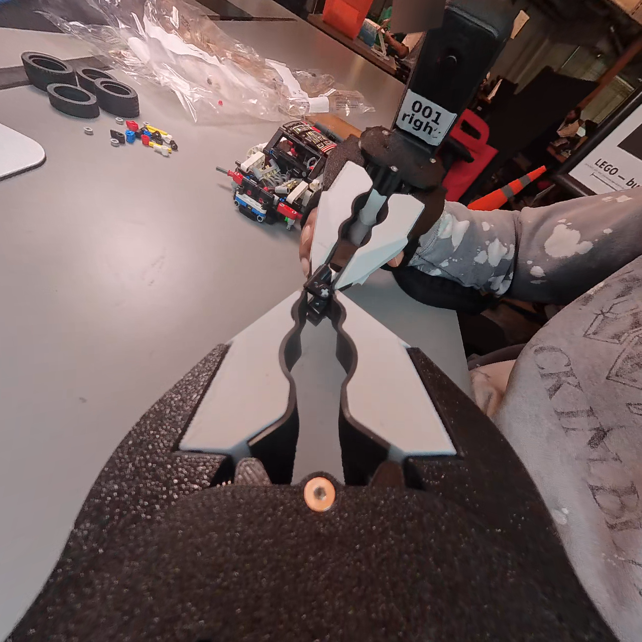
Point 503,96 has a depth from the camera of 351.3 cm.
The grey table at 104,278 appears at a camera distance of 20.9 cm.
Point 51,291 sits 18.8 cm from the camera.
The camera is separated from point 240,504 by 5.0 cm.
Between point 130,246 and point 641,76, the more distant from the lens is point 641,76.
